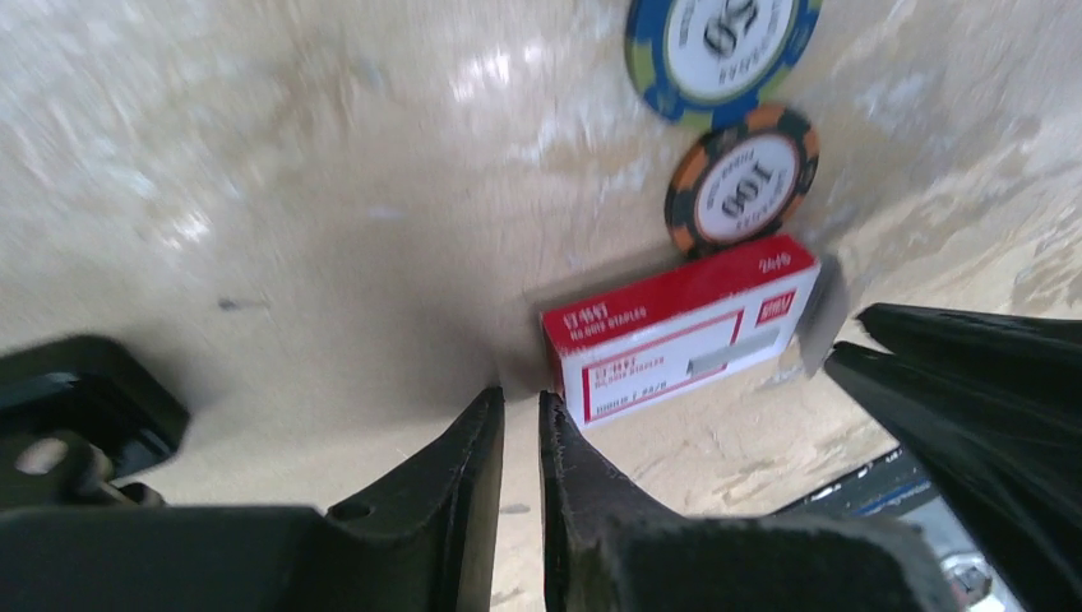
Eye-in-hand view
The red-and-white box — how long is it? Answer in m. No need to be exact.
close to 0.07m
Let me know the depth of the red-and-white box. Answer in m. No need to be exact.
I'd say 0.13m.
